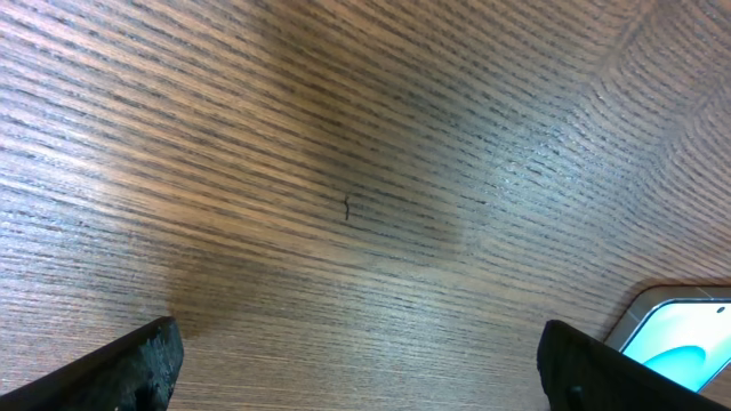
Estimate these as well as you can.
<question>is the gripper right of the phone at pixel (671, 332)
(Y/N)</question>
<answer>N.</answer>
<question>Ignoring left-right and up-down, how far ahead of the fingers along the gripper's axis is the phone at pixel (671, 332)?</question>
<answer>0.037 meters.</answer>
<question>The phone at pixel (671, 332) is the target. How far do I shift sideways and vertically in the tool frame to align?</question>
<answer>Right 0.121 meters and down 0.035 meters.</answer>
